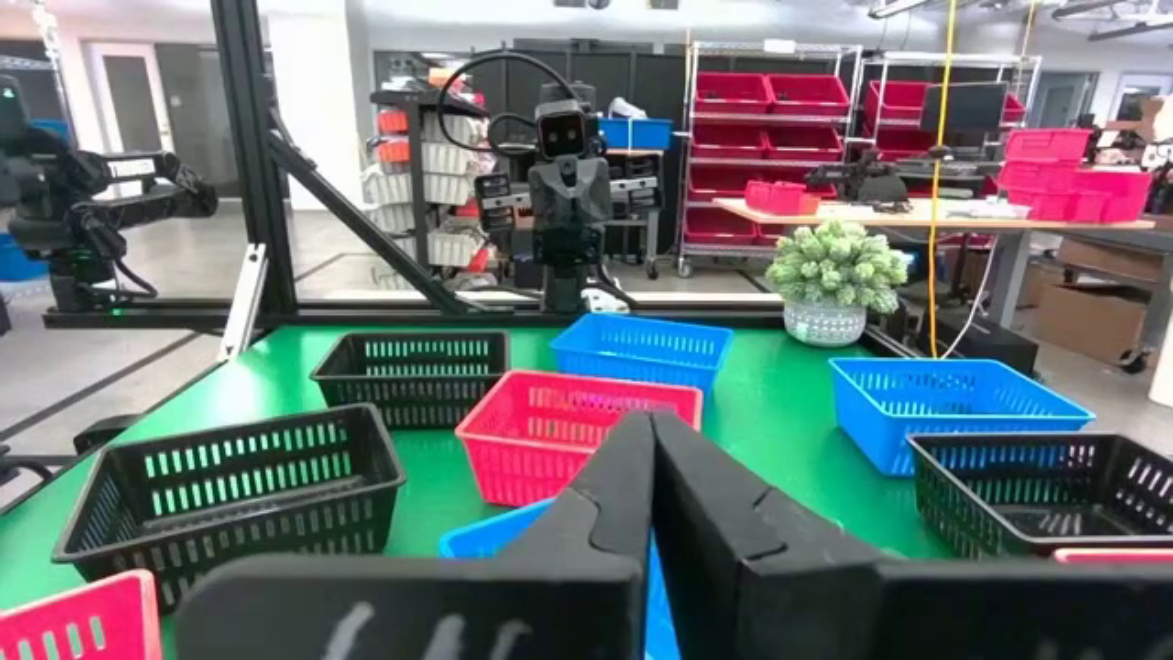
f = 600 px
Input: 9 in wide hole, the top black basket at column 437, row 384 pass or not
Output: yes
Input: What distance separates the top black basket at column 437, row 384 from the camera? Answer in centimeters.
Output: about 46.8 cm
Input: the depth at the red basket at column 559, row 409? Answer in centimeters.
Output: about 46.3 cm
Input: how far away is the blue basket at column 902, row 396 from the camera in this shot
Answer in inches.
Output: about 20.5 in
